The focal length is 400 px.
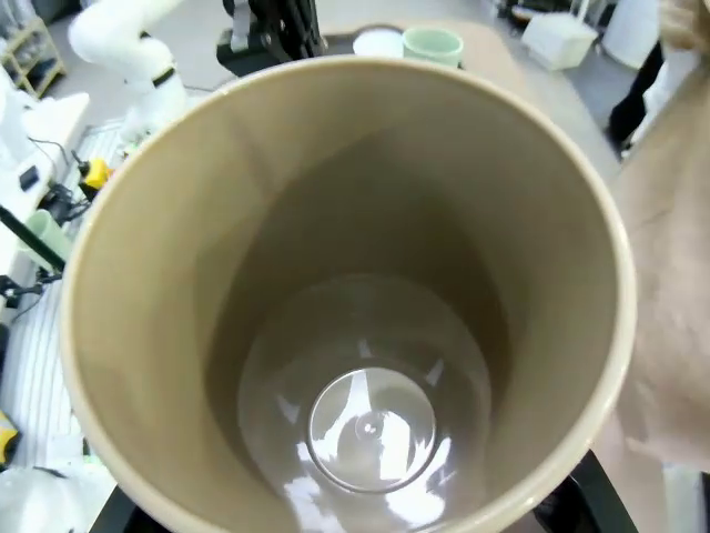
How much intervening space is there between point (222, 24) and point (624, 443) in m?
3.234

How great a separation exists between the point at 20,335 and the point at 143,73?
0.597 m

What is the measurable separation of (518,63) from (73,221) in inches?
100.79

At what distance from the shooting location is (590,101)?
2080mm

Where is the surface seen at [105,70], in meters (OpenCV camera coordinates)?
(-1.915, -1.541, 2.322)

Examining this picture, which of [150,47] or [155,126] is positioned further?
[155,126]

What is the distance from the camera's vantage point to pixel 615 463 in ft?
1.265

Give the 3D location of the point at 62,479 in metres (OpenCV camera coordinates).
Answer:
(-0.375, 0.256, 0.359)

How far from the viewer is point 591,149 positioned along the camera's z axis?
1.867 m

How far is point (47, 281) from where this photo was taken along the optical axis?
2.019 feet

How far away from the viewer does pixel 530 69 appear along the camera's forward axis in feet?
7.228

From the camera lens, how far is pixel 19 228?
0.458 m

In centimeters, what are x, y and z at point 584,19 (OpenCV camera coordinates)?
(178.0, -203.9, 239.3)

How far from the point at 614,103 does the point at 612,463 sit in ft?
8.372

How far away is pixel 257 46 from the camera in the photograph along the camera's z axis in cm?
16.3

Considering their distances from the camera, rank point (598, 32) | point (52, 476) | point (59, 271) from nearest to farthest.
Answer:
point (52, 476)
point (59, 271)
point (598, 32)

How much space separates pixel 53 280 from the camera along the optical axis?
0.621 m

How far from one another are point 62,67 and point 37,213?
10.008ft

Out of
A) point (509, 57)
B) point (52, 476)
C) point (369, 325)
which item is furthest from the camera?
point (509, 57)

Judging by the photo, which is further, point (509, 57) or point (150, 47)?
point (509, 57)

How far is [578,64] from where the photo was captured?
2241 millimetres

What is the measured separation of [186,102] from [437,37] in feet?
1.919
